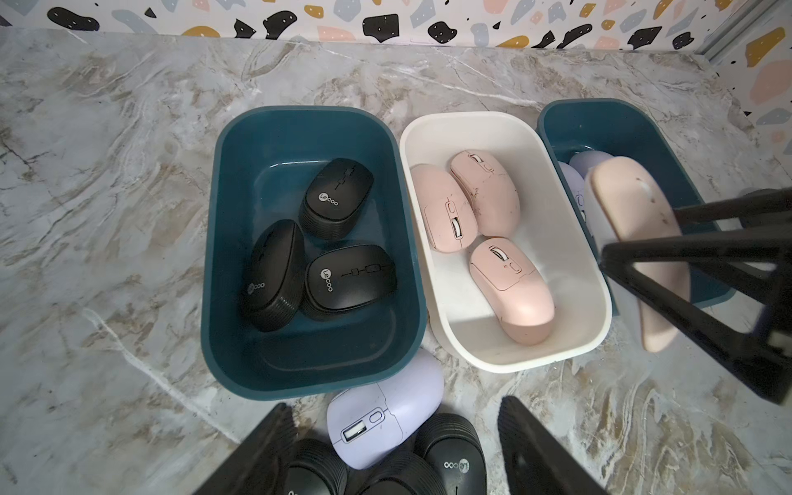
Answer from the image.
If a tracker's offset is estimated x minus true x (rightward positive), and it put the estimate on the black mouse seen at column 336, row 193 when the truth was the pink mouse seen at column 507, row 277, is the offset negative or positive?
negative

If every pixel's x is replaced by image width minus x, does the pink mouse seen at column 507, row 277 then sit to the left or right of the black mouse seen at column 336, row 193?
left

With pixel rows counted downward from the top edge, which has the larger row number, the pink mouse seen at column 507, row 277 or the black mouse seen at column 336, row 193?
the pink mouse

